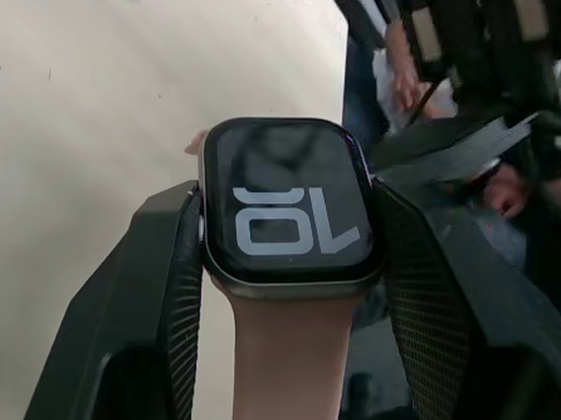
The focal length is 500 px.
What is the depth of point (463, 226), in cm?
7.3
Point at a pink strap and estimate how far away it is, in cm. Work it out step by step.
Pixel: (283, 359)
Edges: (234, 370), (344, 370)
Span in pixels = 344 - 234 = 110 px
True span: about 2.0 cm
Depth = focal length * true span / span in pixels = 500 * 2.0 / 110 = 9.1 cm
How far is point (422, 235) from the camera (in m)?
0.07
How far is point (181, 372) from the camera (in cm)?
6.9
